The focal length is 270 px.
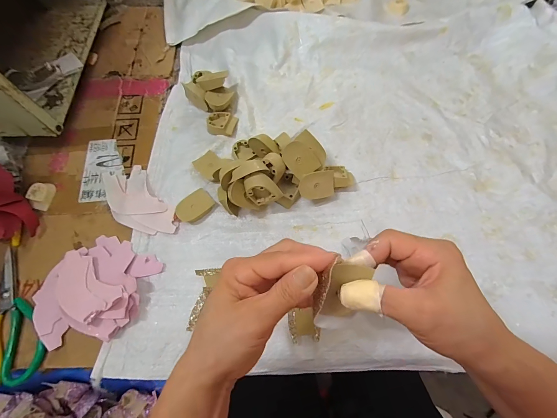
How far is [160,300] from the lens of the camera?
375 mm

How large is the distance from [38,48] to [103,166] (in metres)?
0.272

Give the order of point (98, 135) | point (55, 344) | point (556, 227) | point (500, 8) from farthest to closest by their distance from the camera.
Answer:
point (500, 8) > point (98, 135) > point (556, 227) > point (55, 344)

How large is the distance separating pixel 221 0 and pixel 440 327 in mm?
730

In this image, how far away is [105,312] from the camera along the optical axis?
1.129ft

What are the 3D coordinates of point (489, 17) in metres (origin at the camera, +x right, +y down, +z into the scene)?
(0.407, -0.369, 0.537)

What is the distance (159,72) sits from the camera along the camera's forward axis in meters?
0.543

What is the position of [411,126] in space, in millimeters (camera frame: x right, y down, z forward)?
(232, -144, 477)

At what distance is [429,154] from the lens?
1.484ft

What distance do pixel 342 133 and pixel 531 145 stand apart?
30.2 cm

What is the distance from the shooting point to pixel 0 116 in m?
0.405

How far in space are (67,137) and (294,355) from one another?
530 millimetres

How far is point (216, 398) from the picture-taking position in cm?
19.3

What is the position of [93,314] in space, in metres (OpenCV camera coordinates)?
(-0.240, 0.136, 0.339)

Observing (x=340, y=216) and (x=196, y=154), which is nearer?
(x=340, y=216)

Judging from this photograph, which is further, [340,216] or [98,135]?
[98,135]

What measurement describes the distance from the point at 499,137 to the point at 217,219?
0.487 m

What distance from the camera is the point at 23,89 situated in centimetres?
46.1

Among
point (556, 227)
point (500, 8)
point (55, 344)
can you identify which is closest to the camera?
point (55, 344)

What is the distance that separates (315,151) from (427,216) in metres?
0.196

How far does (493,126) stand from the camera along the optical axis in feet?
1.551

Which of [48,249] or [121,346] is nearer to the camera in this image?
[121,346]

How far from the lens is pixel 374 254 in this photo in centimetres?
21.3
